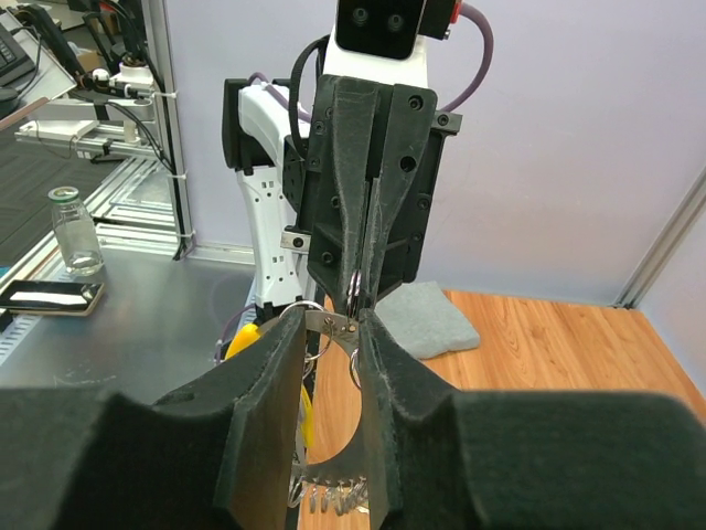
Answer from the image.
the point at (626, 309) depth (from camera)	37.5 in
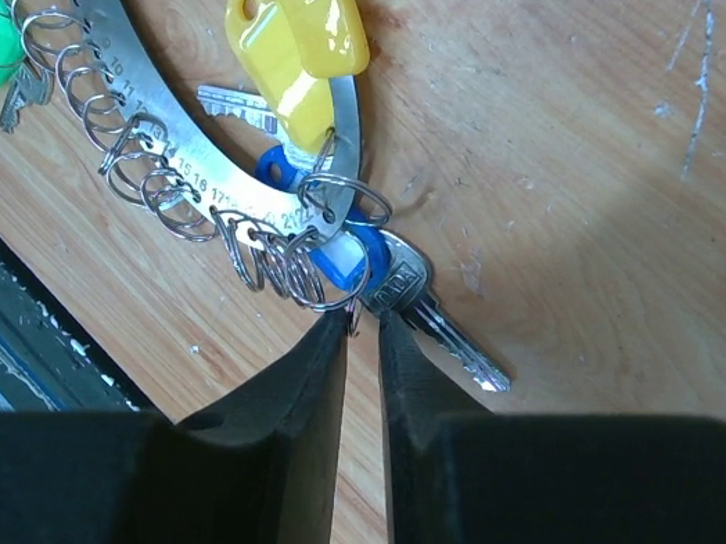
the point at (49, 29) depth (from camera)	7.3 in
